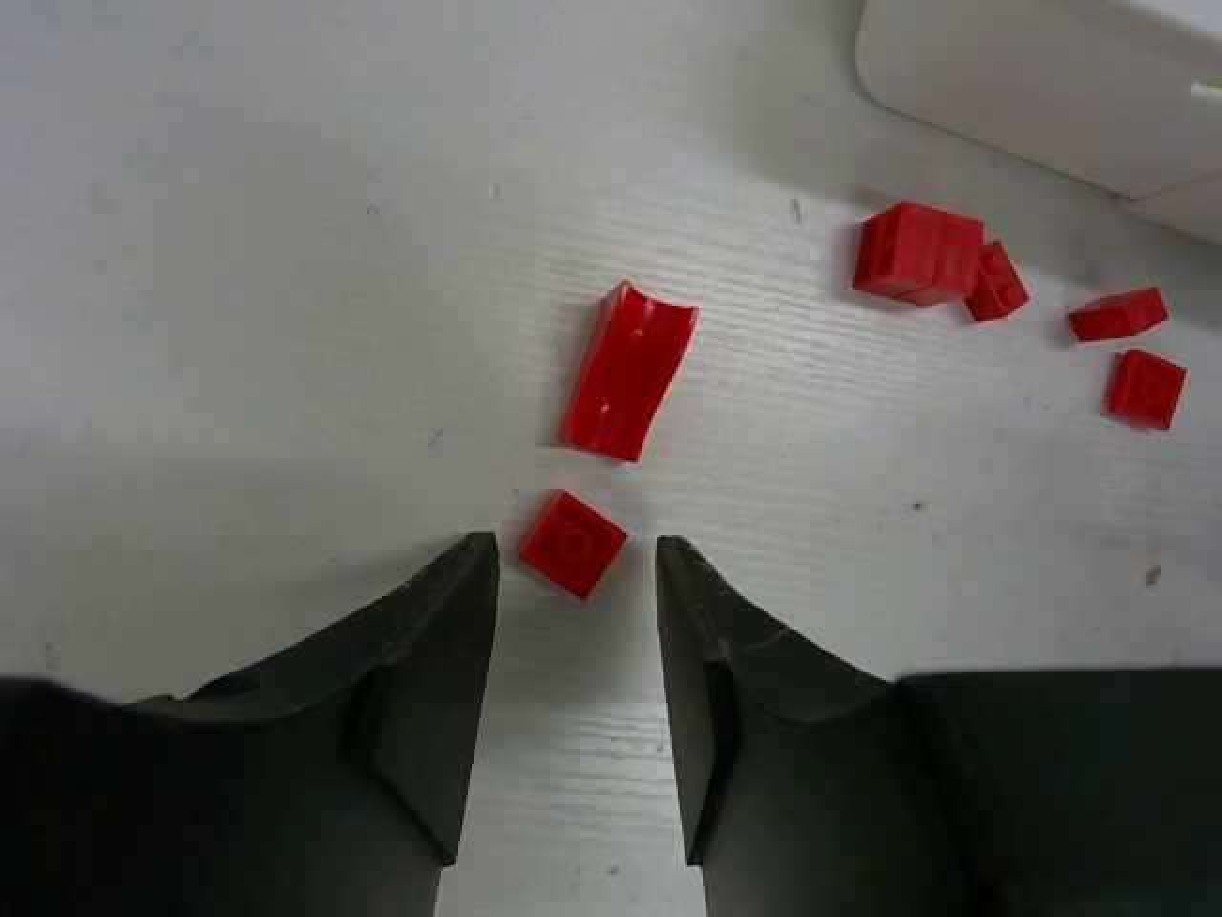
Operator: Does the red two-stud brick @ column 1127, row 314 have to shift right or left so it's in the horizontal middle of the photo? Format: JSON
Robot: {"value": "left"}
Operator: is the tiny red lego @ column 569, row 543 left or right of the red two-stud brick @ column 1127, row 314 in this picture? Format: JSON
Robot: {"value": "left"}
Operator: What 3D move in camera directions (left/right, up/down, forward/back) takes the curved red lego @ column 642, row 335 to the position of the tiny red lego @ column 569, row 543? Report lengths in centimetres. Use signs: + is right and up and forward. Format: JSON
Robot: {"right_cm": -1.4, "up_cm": -4.0, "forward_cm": 0.4}
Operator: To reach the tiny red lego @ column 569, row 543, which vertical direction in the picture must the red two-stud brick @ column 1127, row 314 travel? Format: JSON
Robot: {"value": "down"}
